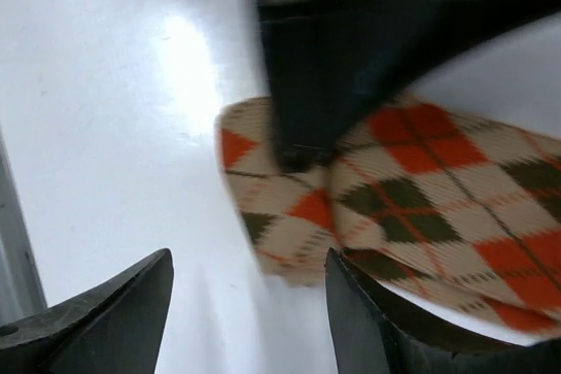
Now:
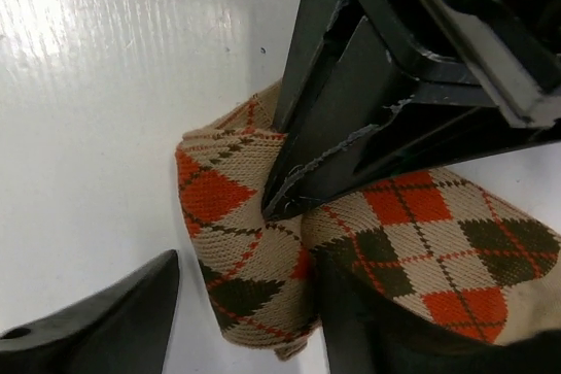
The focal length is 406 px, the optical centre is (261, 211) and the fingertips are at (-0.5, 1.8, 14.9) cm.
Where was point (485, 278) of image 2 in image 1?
[545, 219]
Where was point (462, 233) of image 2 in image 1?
[506, 175]
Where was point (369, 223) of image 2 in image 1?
[394, 173]
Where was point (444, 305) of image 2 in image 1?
[499, 251]
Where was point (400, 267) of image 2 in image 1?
[438, 213]
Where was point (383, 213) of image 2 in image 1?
[409, 164]
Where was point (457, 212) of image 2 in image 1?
[495, 155]
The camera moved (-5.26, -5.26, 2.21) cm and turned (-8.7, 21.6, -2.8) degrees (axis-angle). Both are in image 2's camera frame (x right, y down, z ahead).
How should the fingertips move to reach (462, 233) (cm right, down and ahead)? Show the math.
Match in image 1: (506, 175)
Lens distortion: small
With the camera's turn undone = (506, 175) rotated by (8.7, -21.6, 2.8) degrees = (334, 127)
Shift in x = 334 - 462 = -128 px
Pixels from centre = 334 - 261 = 73 px
Depth = (focal length · move right - pixels from centre · move ahead) / shift = (406 · (-5.26) - 73 · 2.21) / (-128) = (-2135.56 - 161.33) / (-128) = -2296.89 / (-128) = 17.9 cm
Right of the camera = (x - centre x) · depth / focal length = (462 - 261) · 17.9 / 406 = 8.9 cm
Down from the camera = (y - centre y) · depth / focal length = (233 - 211) · 17.9 / 406 = 1.0 cm
Offset = (right, down, depth) - fingertips = (8.9, 1.0, 17.9) - (-0.5, 1.8, 14.9) = (9.4, -0.8, 3.0) cm
Would the fingertips close on that exact spot? no
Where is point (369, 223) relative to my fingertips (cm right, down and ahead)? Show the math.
Match in image 1: (394, 173)
Lens distortion: small
With the camera's turn undone = (394, 173) rotated by (8.7, -21.6, 2.8) degrees = (241, 115)
Shift in x = 241 - 369 = -128 px
Pixels from centre = 241 - 261 = -20 px
Depth = (focal length · move right - pixels from centre · move ahead) / shift = (406 · (-5.26) - (-20) · 2.21) / (-128) = (-2135.56 - (-44.2)) / (-128) = -2091.36 / (-128) = 16.3 cm
Right of the camera = (x - centre x) · depth / focal length = (369 - 261) · 16.3 / 406 = 4.3 cm
Down from the camera = (y - centre y) · depth / focal length = (223 - 211) · 16.3 / 406 = 0.5 cm
Offset = (right, down, depth) - fingertips = (4.3, 0.5, 16.3) - (-0.5, 1.8, 14.9) = (4.8, -1.3, 1.4) cm
Would the fingertips close on that exact spot? no
